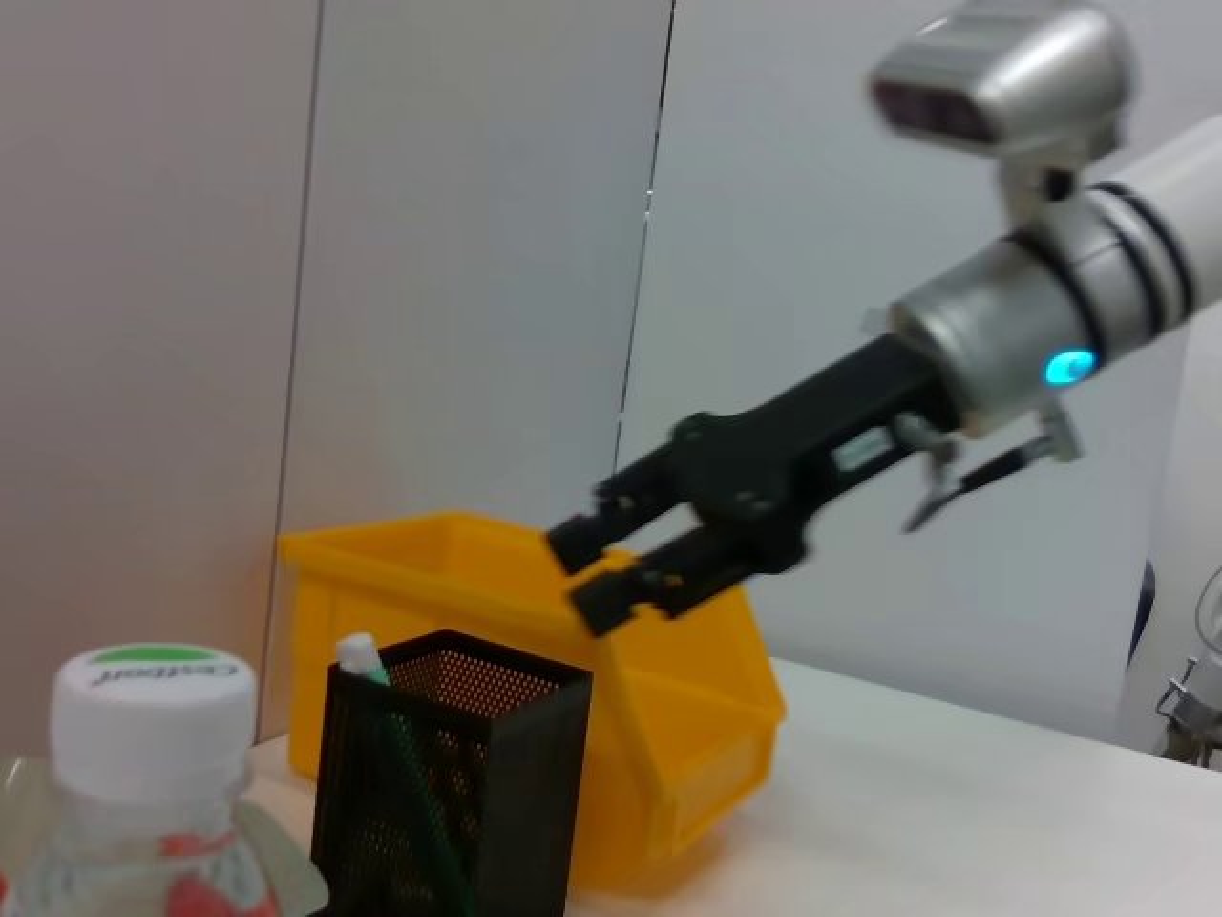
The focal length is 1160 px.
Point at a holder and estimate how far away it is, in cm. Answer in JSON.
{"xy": [461, 784], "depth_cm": 38.7}
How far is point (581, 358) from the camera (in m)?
0.867
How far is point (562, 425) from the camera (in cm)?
85.7
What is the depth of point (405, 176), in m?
0.630
